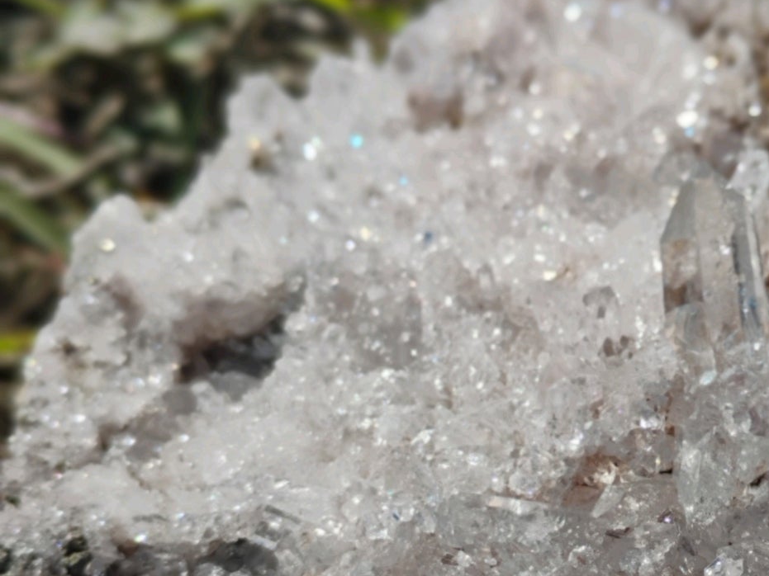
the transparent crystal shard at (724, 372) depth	22.5 cm
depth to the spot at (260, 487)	23.1 cm
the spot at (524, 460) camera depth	22.8 cm
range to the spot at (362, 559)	22.3 cm
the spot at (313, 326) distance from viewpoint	24.9 cm
